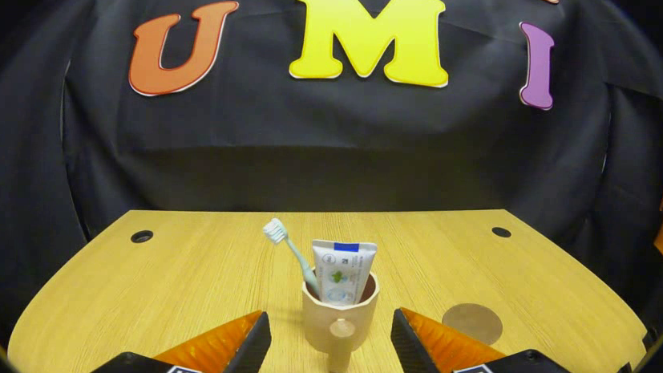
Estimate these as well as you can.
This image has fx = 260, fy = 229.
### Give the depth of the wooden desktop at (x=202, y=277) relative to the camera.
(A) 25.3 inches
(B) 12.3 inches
(B) 12.3 inches

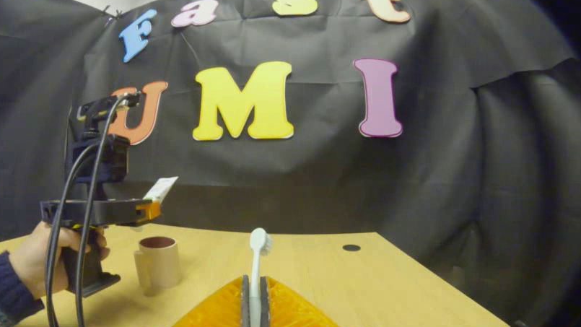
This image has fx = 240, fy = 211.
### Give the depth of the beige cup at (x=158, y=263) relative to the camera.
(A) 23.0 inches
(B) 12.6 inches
(B) 12.6 inches

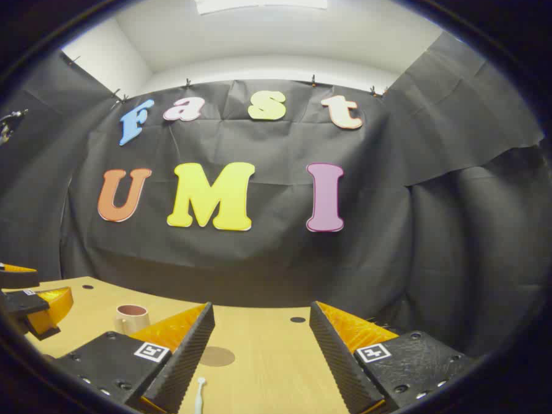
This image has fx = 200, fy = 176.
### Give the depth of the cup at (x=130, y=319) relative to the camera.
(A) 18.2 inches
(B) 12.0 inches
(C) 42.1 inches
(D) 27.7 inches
(B) 12.0 inches

